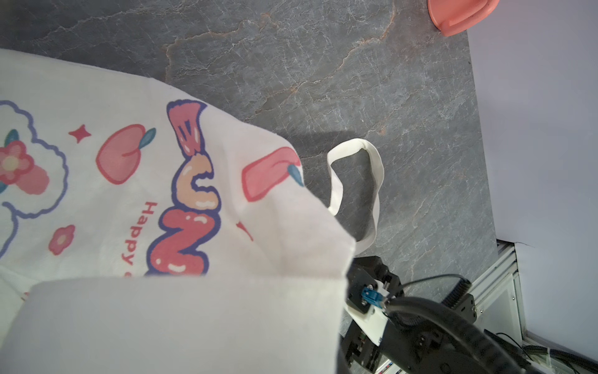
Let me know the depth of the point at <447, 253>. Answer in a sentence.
The camera is separated from the point at <447, 253> by 48.2 centimetres.
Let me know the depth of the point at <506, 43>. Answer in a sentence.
The camera is separated from the point at <506, 43> by 44.4 centimetres.
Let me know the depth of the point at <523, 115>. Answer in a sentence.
The camera is separated from the point at <523, 115> by 46.0 centimetres.
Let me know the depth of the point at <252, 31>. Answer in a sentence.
The camera is separated from the point at <252, 31> by 29.7 centimetres.
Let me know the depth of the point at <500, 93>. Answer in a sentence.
The camera is separated from the point at <500, 93> by 47.8 centimetres.
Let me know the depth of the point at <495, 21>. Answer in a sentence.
The camera is separated from the point at <495, 21> by 44.5 centimetres.
